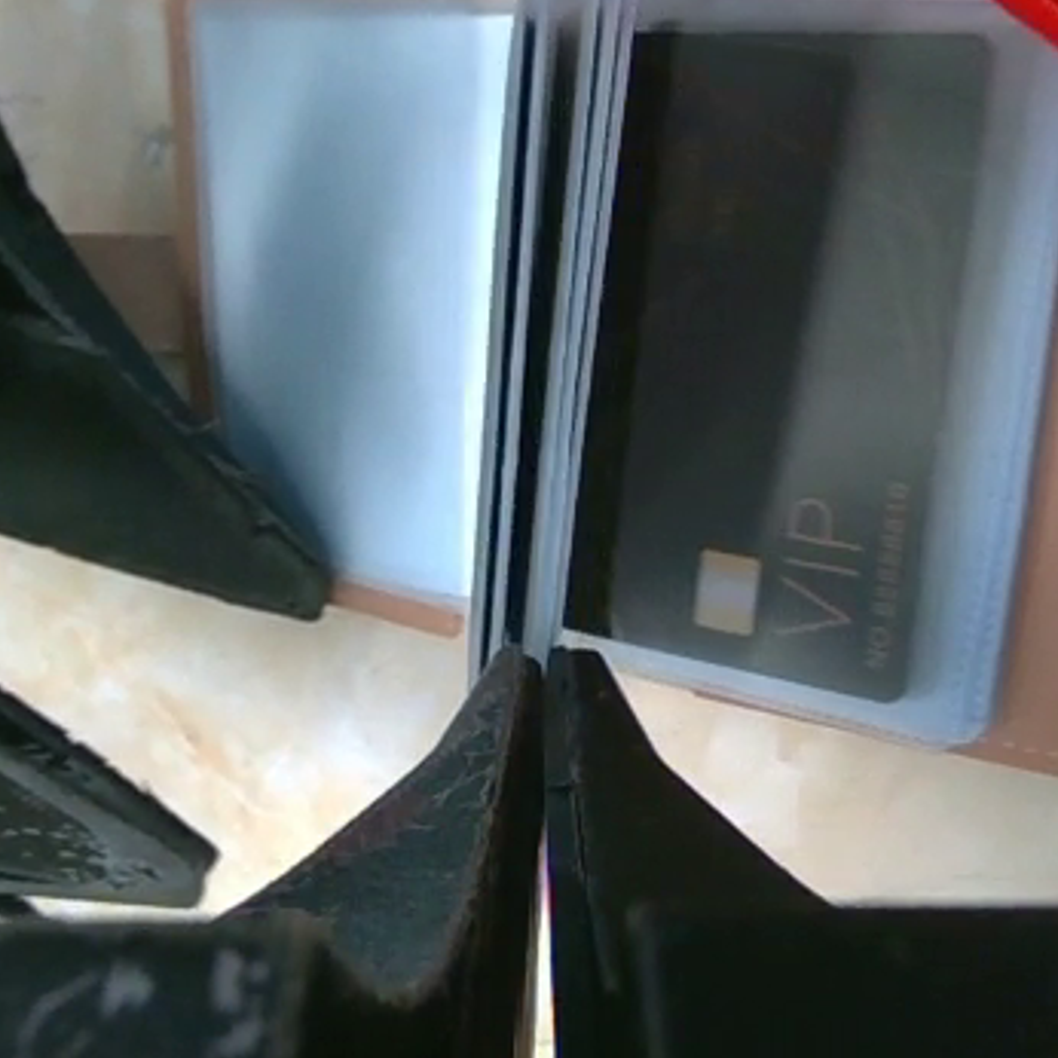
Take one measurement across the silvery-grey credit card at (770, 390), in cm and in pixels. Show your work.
True size ≈ 8.7 cm
Opposite edges: (737, 663), (815, 35)
Size in pixels = sqrt((815 - 737)^2 + (663 - 35)^2) = 633 px
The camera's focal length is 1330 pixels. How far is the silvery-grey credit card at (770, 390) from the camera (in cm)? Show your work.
Distance from the camera = focal length * true size / size in pixels = 1330 * 8.7 / 633 = 18.3 cm
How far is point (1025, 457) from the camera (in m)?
0.170
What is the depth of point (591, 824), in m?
0.092
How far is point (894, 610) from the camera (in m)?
0.180
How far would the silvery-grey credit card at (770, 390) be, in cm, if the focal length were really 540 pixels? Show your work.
Distance from the camera = focal length * true size / size in pixels = 540 * 8.7 / 633 = 7.4 cm
